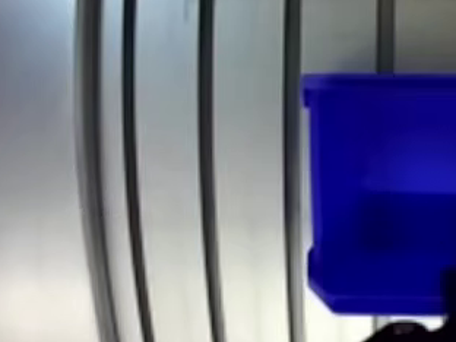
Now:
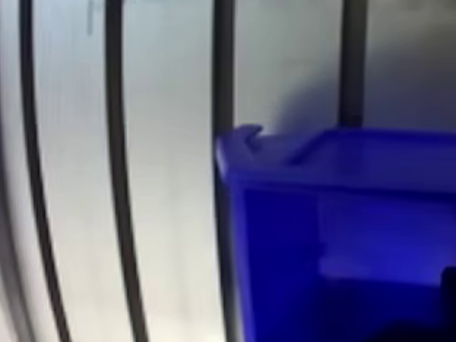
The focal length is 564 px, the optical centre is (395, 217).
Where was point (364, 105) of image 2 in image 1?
[394, 65]
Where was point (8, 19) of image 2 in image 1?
[112, 10]
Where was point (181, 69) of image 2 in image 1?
[260, 43]
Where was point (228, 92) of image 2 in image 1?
[295, 60]
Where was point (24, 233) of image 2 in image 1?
[112, 181]
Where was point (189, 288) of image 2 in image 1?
[258, 213]
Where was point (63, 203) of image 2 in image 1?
[153, 152]
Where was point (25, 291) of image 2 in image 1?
[106, 234]
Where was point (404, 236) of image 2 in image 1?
[425, 156]
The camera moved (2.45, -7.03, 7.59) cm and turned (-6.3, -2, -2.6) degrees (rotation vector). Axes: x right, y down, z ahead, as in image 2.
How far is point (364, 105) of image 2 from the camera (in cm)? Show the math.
Match in image 1: (394, 65)
Lens distortion: too large to triangulate
Depth ≈ 20.1 cm
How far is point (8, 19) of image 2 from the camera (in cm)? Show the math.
Match in image 1: (112, 10)
Lens distortion: too large to triangulate
Depth ≈ 19.7 cm
